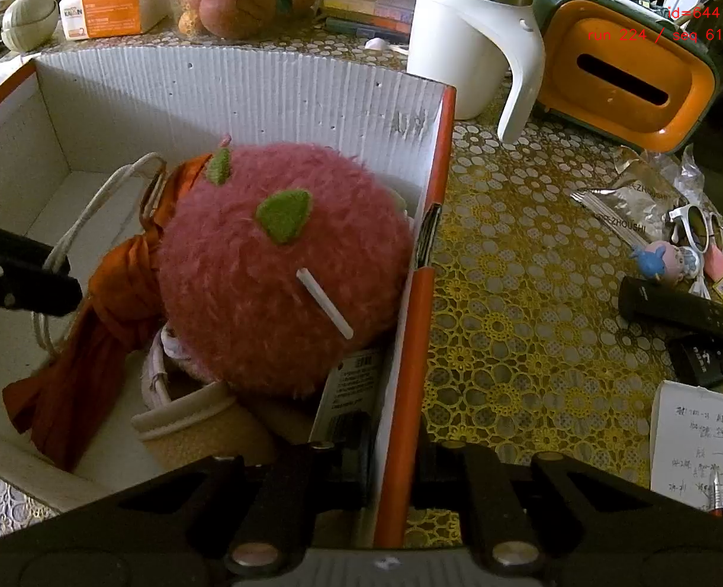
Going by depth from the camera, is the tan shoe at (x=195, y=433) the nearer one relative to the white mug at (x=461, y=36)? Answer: Yes.
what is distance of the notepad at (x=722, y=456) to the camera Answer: Approx. 0.214 m.
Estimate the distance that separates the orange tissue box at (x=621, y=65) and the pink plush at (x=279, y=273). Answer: Approx. 0.382 m.
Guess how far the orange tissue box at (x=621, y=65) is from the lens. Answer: Approx. 0.316 m.
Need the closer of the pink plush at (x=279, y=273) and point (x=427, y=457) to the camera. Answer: Point (x=427, y=457).
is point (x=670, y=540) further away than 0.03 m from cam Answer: Yes.
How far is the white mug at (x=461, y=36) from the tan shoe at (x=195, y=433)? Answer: Approx. 0.325 m.
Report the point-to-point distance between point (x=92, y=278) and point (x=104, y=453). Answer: Approx. 0.087 m.
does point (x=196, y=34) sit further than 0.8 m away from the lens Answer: No.
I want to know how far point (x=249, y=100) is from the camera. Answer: Approx. 0.228 m.
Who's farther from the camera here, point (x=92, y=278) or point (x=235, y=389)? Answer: Point (x=92, y=278).
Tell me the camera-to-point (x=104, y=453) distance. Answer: Approx. 0.183 m.
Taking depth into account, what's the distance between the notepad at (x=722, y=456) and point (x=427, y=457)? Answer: Approx. 0.273 m.
